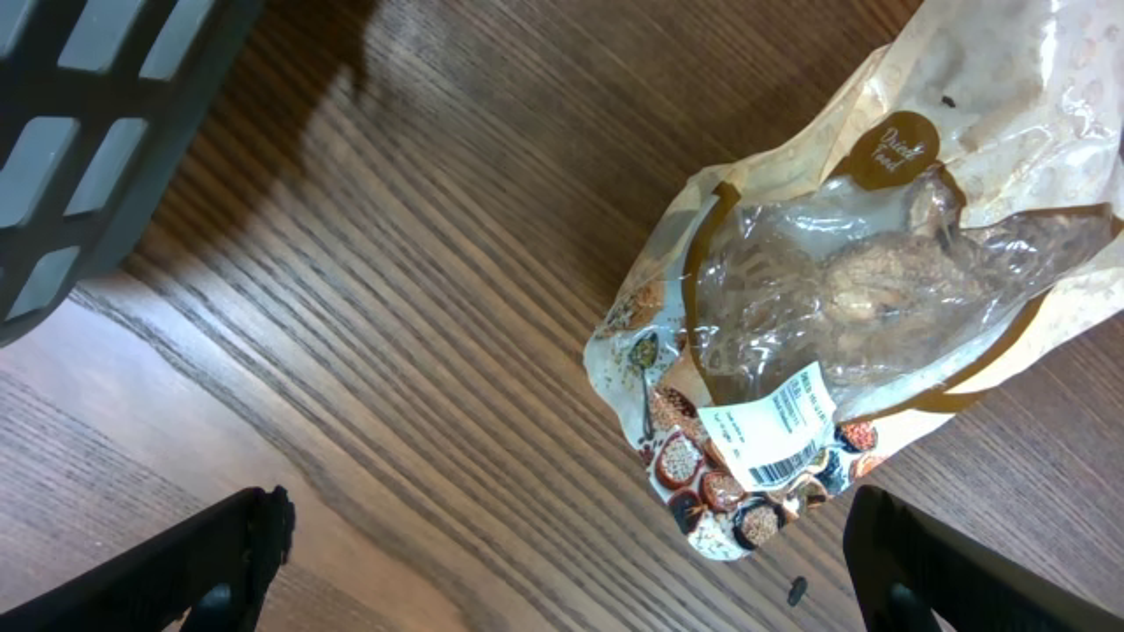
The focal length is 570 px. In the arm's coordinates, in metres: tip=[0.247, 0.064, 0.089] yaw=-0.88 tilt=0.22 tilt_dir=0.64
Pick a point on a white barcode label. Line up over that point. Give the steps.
White barcode label: at (770, 432)
Going straight down, the gripper lands at: (558, 344)
Error right in the image: about 0.065 m
Error up in the image: about -0.020 m
Image right, in the arm's axes = (cos(yaw), sin(yaw)) = (cos(-0.88), sin(-0.88)) = (0.637, -0.771)
Image up, in the arm's axes = (-sin(yaw), cos(yaw)) = (0.771, 0.637)
Move = error right * image right + error up * image up = 0.065 * (0.637, -0.771) + (-0.020) * (0.771, 0.637) = (0.026, -0.063) m
Goal = tip + move = (0.247, 0.064) + (0.026, -0.063) = (0.273, 0.001) m
Distance to move = sqrt(0.026^2 + (-0.063)^2) = 0.068 m
Lined up before the move (within 0.02 m)? 0.068 >= 0.02, so no
